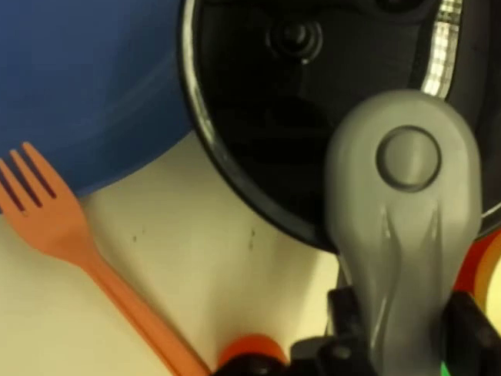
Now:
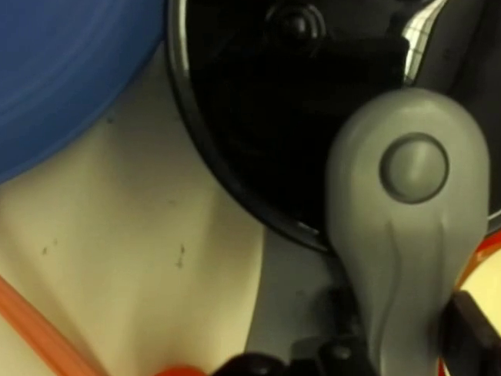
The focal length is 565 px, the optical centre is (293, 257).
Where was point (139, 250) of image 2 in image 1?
[215, 234]
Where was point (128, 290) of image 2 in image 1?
[206, 270]
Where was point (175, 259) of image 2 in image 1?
[246, 241]
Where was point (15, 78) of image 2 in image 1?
[110, 89]
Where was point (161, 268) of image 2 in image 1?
[234, 249]
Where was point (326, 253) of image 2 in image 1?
moved
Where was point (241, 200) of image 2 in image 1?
moved
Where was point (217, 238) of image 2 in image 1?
hidden
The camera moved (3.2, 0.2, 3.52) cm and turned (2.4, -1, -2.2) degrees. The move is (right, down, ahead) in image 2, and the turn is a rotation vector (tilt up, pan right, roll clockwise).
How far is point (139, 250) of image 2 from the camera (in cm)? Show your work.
Same point in image 1: (215, 234)
Lens distortion: small
Corrected for the turn = (215, 234) rotated by (-2.4, 1, 2.2) degrees = (226, 255)
Disparity in x = 226 - 139 = 87 px
Pixels from centre = 226 - 293 = -67 px
Depth = (focal length × move right - pixels from centre × move ahead) / disparity = (565 × 3.2 - (-67) × 3.52) / 87 = (1808 - (-235.84)) / 87 = 2043.84 / 87 = 23.5 cm
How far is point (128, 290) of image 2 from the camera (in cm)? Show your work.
Same point in image 1: (206, 270)
Lens distortion: small
Corrected for the turn = (206, 270) rotated by (-2.4, 1, 2.2) degrees = (215, 290)
Disparity in x = 215 - 128 = 87 px
Pixels from centre = 215 - 293 = -78 px
Depth = (focal length × move right - pixels from centre × move ahead) / disparity = (565 × 3.2 - (-78) × 3.52) / 87 = (1808 - (-274.56)) / 87 = 2082.56 / 87 = 23.9 cm
